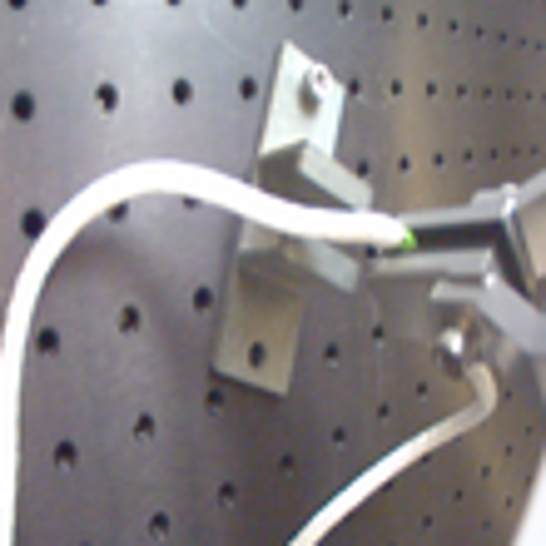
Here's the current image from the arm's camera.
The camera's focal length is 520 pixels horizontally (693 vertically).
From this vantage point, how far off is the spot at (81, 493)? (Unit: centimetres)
14.0
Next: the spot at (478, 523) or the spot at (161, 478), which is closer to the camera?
spot at (161, 478)
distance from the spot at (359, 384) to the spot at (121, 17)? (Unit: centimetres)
13.3
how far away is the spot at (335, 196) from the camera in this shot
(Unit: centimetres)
15.9
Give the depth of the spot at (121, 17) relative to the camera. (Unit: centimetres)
14.7
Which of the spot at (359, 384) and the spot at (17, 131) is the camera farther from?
spot at (359, 384)
